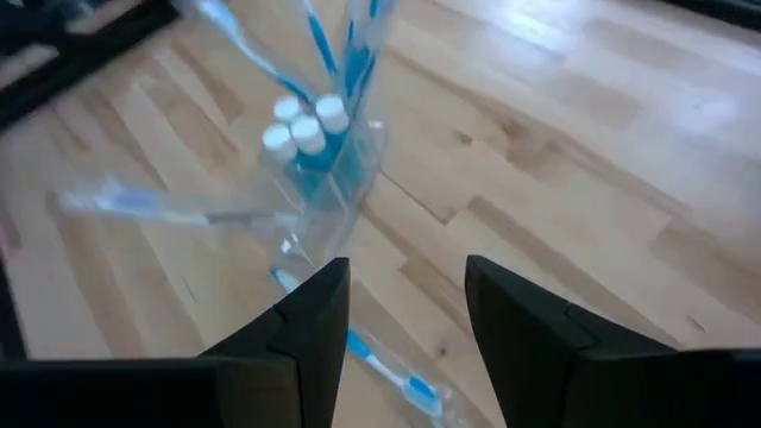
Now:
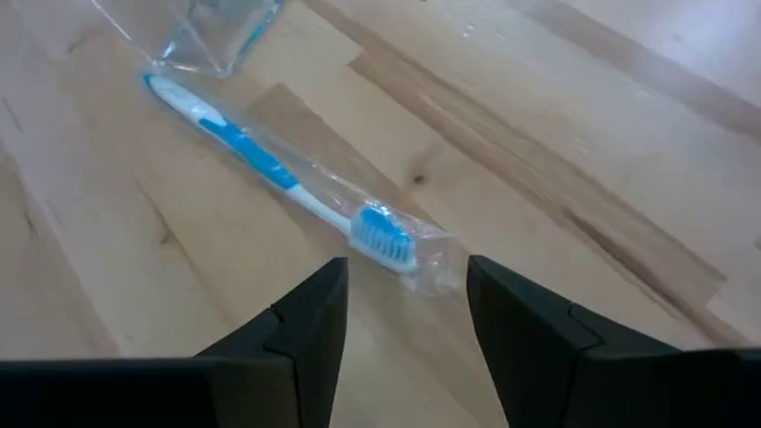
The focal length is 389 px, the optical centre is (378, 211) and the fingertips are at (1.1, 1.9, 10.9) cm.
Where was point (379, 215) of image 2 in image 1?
[421, 382]
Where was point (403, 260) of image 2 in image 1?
[434, 411]
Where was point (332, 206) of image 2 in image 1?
[392, 370]
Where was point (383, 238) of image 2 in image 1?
[423, 396]
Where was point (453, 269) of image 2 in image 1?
[462, 419]
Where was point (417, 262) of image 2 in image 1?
[442, 413]
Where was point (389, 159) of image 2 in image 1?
[424, 336]
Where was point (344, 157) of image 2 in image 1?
[398, 337]
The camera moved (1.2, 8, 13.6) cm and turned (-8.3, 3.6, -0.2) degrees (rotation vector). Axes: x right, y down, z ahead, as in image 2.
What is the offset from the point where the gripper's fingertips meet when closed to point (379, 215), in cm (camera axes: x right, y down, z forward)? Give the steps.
Match in image 1: (421, 382)
Lens distortion: small
Without the rotation = (421, 382) rotated by (8.3, -3.6, 0.2) degrees = (394, 318)
Parallax in y = 318 − 215 = 103 px
Pixels from centre = 318 − 211 = 107 px
Depth = (focal length × move down − pixels from centre × move ahead) ÷ parallax = (389 × 8 − 107 × 13.6) ÷ 103 = (3112 − 1455.2) ÷ 103 = 1656.8 ÷ 103 = 16.1 cm
Right of the camera = (x − centre x) × depth ÷ focal length = (379 − 378) × 16.1 ÷ 389 = 0.0 cm
Down from the camera = (y − centre y) × depth ÷ focal length = (215 − 211) × 16.1 ÷ 389 = 0.2 cm
Offset = (right, down, depth) − fingertips = (0.0, 0.2, 16.1) − (1.1, 1.9, 10.9) = (-1.1, -1.7, 5.2) cm
Between the fingers? no
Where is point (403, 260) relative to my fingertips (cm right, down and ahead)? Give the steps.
Match in image 1: (434, 411)
Lens distortion: small
Without the rotation = (434, 411) rotated by (8.3, -3.6, 0.2) degrees = (406, 343)
Parallax in y = 343 − 260 = 83 px
Pixels from centre = 343 − 211 = 132 px
Depth = (focal length × move down − pixels from centre × move ahead) ÷ parallax = (389 × 8 − 132 × 13.6) ÷ 83 = (3112 − 1795.2) ÷ 83 = 1316.8 ÷ 83 = 15.9 cm
Right of the camera = (x − centre x) × depth ÷ focal length = (403 − 378) × 15.9 ÷ 389 = 1.0 cm
Down from the camera = (y − centre y) × depth ÷ focal length = (260 − 211) × 15.9 ÷ 389 = 2.0 cm
Offset = (right, down, depth) − fingertips = (1.0, 2.0, 15.9) − (1.1, 1.9, 10.9) = (-0.1, 0.1, 5.0) cm
Between the fingers? no
